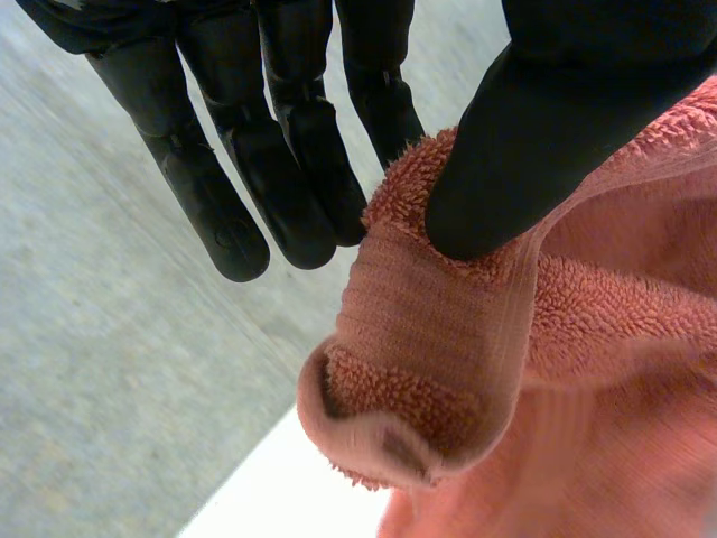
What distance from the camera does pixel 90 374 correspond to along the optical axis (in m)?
0.568

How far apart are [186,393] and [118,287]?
173mm

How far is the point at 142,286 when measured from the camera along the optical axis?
1.978 ft

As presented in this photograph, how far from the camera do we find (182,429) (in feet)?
1.995

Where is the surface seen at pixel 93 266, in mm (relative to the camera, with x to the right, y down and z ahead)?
(-353, -9, 580)

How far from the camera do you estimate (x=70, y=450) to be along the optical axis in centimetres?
55.2

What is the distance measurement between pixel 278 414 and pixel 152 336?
214mm

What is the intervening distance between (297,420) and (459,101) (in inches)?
26.09

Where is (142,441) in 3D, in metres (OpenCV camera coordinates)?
(-0.291, 0.226, 0.587)

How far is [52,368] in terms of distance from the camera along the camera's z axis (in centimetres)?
55.2

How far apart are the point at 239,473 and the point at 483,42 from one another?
0.916m

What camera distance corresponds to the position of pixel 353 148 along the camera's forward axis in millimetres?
757

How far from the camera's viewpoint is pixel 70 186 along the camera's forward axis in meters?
0.577

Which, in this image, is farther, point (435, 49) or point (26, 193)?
point (435, 49)

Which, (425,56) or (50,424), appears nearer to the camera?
(50,424)

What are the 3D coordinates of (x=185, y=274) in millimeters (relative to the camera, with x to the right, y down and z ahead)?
(-249, 2, 628)

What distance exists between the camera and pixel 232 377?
642mm

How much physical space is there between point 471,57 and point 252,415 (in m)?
0.788

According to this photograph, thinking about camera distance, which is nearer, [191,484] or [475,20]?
[191,484]

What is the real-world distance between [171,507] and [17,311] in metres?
0.325

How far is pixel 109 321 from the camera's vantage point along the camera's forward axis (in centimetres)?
58.3
